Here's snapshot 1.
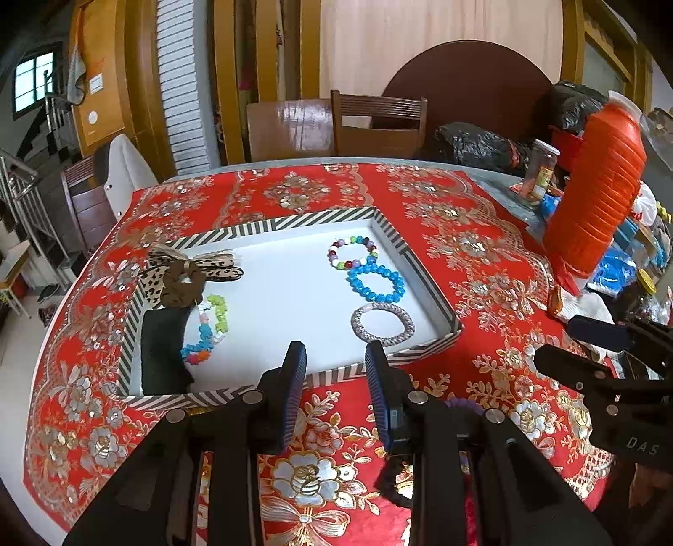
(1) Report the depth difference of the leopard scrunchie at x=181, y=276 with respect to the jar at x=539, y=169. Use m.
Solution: -0.148 m
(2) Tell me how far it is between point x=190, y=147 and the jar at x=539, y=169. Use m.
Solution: 1.298 m
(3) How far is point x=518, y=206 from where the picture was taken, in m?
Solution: 0.515 m
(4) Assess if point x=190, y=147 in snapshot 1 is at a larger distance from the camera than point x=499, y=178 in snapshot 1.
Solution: yes
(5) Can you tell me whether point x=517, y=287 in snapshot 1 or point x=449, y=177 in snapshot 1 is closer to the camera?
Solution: point x=517, y=287 in snapshot 1
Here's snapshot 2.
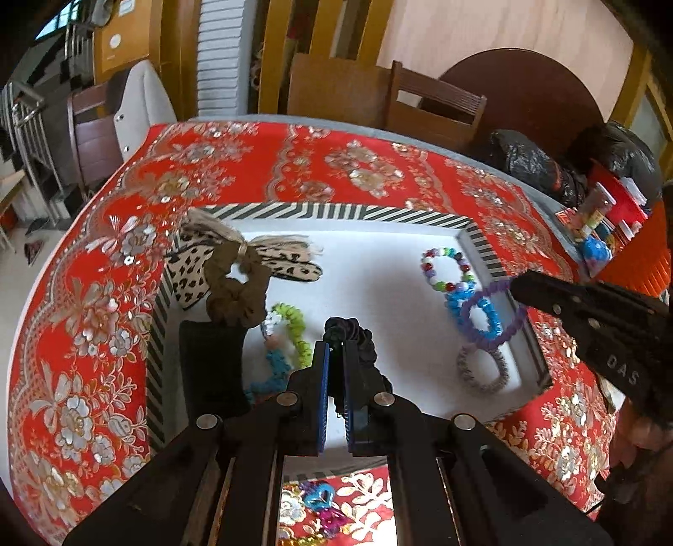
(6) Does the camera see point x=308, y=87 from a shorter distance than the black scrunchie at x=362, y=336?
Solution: no
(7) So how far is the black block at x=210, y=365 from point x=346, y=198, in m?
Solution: 0.260 m
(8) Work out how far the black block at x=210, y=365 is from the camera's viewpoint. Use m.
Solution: 0.141 m
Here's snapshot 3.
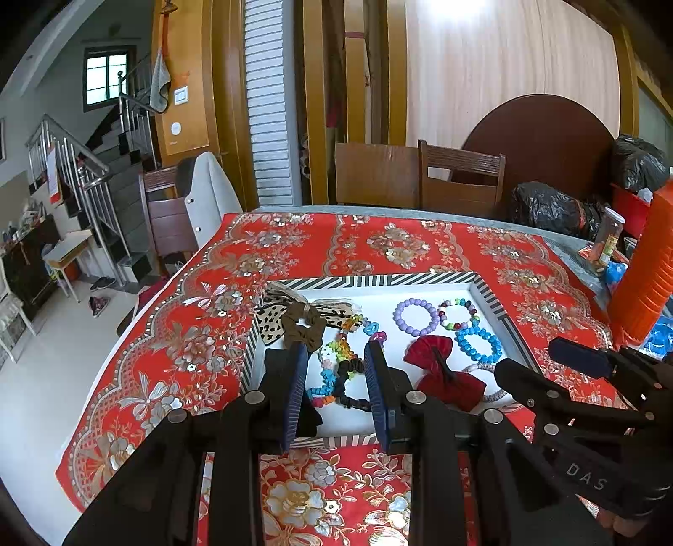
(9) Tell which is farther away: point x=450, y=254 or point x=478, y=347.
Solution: point x=450, y=254
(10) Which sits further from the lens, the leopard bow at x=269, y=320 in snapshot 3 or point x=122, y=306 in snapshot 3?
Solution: point x=122, y=306 in snapshot 3
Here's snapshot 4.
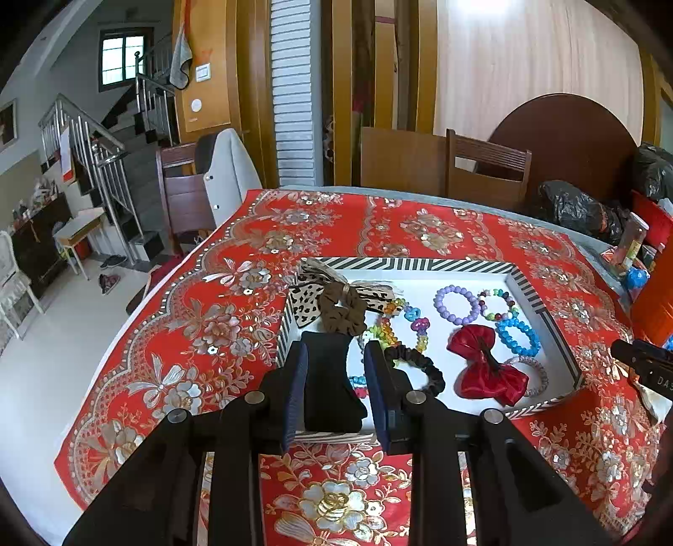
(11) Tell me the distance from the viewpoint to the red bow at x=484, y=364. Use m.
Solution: 0.227 m
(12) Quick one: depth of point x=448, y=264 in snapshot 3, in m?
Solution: 0.459 m
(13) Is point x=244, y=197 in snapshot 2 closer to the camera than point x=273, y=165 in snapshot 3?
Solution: yes
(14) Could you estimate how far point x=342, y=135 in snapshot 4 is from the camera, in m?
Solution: 0.986 m
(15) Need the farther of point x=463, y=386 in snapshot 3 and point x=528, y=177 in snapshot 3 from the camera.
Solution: point x=528, y=177 in snapshot 3
